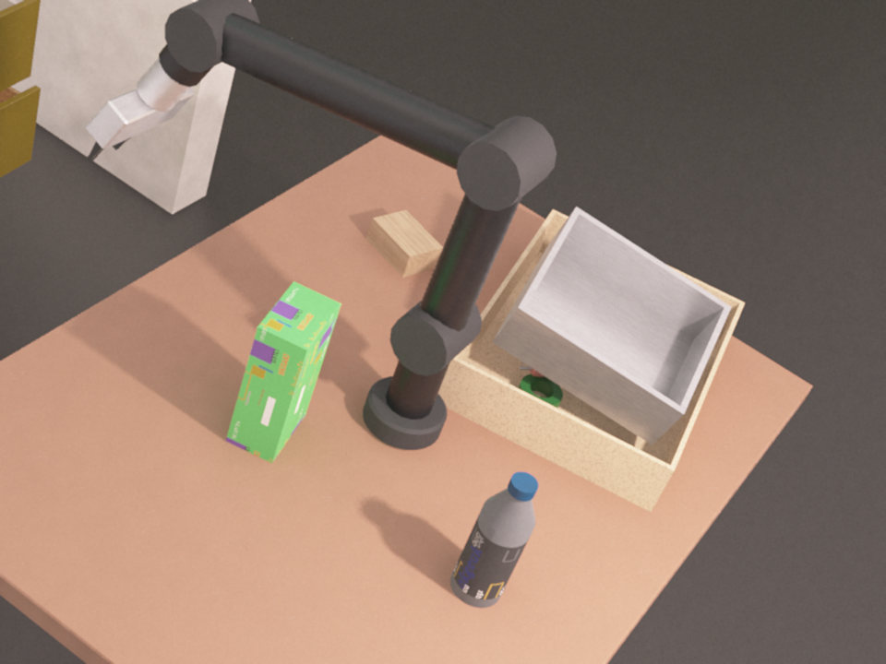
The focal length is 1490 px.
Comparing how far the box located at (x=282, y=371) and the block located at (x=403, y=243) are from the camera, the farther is the block.
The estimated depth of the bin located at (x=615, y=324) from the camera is 1.94 m.
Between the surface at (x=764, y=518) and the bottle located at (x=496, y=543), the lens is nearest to the bottle located at (x=496, y=543).
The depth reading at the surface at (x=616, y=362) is 1.90 m.
